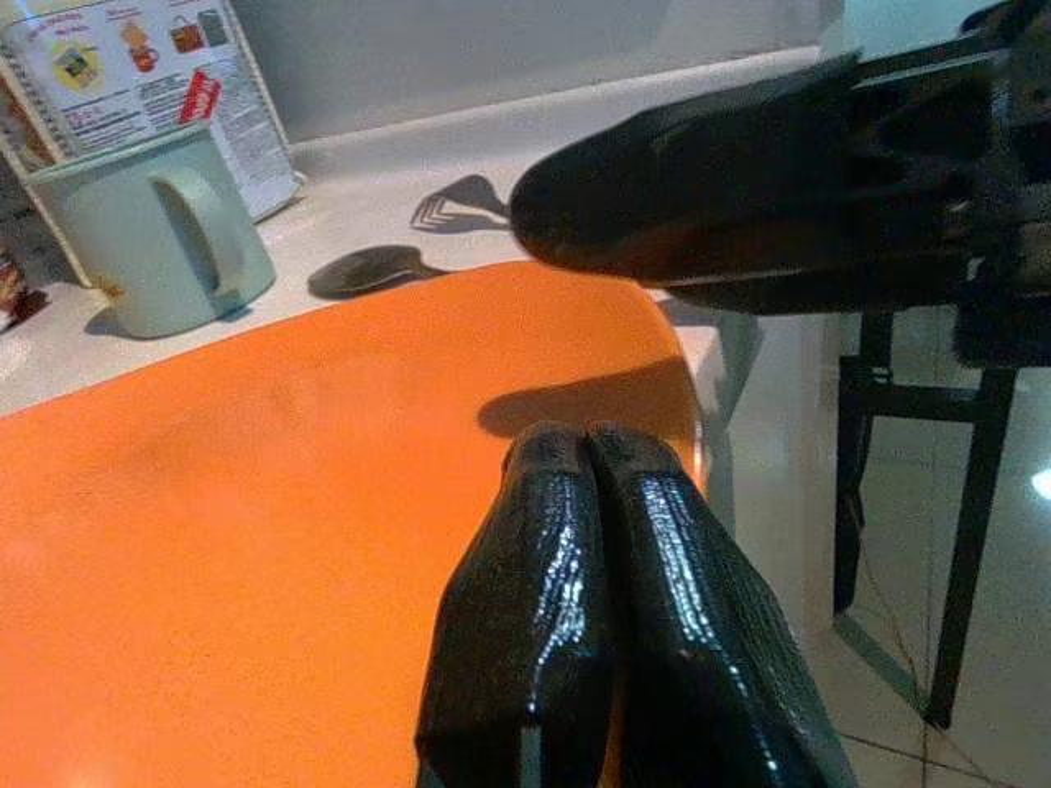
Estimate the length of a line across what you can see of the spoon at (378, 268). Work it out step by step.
Actual size ≈ 5.6 cm
Opposite edges: (309, 285), (421, 258)
Size in pixels = √((421 - 309)² + (285 - 258)²) = 115 px
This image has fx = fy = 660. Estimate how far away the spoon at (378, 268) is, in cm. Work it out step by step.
Depth = focal length × actual size / size in pixels = 660 × 5.6 / 115 = 32.1 cm
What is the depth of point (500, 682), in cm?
5.5
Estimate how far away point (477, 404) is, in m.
0.184
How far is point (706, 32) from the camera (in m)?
0.364
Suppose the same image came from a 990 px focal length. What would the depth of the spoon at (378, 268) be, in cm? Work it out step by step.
Depth = focal length × actual size / size in pixels = 990 × 5.6 / 115 = 48.2 cm
